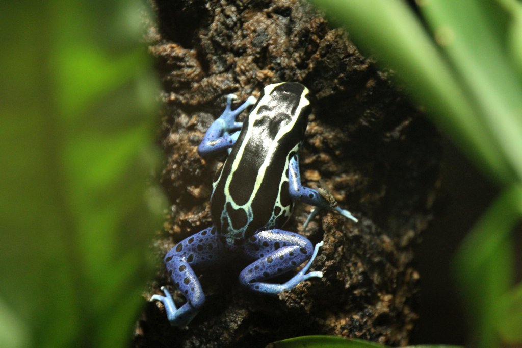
Taking its longest dimension, the frog at (x=253, y=201) measures about 0.064 m.
In camera coordinates, the frog at (x=253, y=201) has a depth of 0.149 m.
